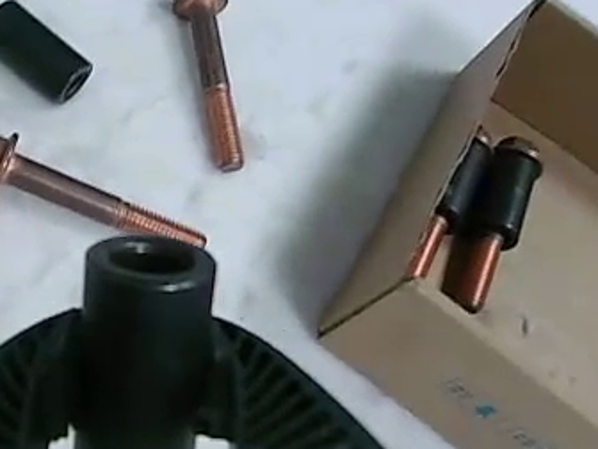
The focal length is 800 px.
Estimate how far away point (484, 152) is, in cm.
27.7
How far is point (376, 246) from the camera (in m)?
0.251
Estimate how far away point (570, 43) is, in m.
0.286
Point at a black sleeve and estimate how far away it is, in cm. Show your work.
Location: (143, 398)
Edge pixels: (83, 367), (213, 374)
Size in the image = sqrt((213 - 83)**2 + (374 - 367)**2) = 130 px
Actual size ~ 2.0 cm
Depth = focal length * actual size / size in the image = 800 * 2.0 / 130 = 12.3 cm
